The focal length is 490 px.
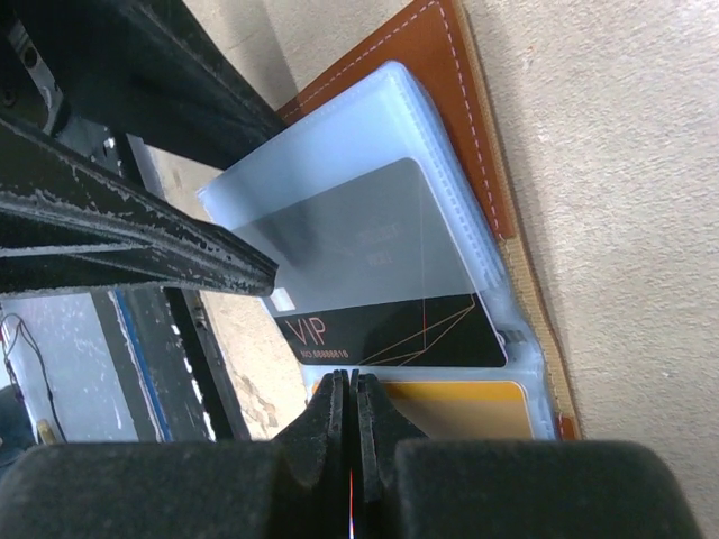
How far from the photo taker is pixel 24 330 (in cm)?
55.0

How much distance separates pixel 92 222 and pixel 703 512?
0.450 feet

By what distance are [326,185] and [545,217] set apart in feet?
0.173

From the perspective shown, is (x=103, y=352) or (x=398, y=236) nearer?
(x=398, y=236)

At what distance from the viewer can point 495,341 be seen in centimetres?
11.2

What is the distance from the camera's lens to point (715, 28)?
0.081 metres

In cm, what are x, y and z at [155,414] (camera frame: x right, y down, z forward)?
(-12.7, 9.0, 30.0)

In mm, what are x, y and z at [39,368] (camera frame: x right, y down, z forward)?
(-355, 110, 535)

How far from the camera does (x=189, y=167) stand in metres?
0.218

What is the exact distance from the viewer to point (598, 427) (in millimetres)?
109

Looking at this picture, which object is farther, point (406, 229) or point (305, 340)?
point (305, 340)

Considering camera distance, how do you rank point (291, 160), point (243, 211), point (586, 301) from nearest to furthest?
point (586, 301) → point (291, 160) → point (243, 211)

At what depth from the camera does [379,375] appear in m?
0.141

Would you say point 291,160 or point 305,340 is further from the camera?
point 305,340

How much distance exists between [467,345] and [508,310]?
0.56 inches

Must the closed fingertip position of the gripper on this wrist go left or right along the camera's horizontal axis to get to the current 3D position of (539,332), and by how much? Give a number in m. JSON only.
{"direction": "right", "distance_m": 0.044}

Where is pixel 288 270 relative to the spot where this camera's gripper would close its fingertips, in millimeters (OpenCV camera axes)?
(-20, -28, 0)

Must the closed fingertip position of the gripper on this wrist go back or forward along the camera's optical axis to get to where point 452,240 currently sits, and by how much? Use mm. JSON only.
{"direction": "back", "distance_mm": 39}

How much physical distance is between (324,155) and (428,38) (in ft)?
0.118

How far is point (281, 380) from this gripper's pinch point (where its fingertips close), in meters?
0.064

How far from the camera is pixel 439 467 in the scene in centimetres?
3.3

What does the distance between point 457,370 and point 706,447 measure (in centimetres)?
5.2

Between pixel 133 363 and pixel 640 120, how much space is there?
302 mm

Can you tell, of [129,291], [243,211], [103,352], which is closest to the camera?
[243,211]

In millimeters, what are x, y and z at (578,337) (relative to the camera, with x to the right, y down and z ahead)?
(49, 15, 108)

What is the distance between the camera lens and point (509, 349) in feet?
0.371

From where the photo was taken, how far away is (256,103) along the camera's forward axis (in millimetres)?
131
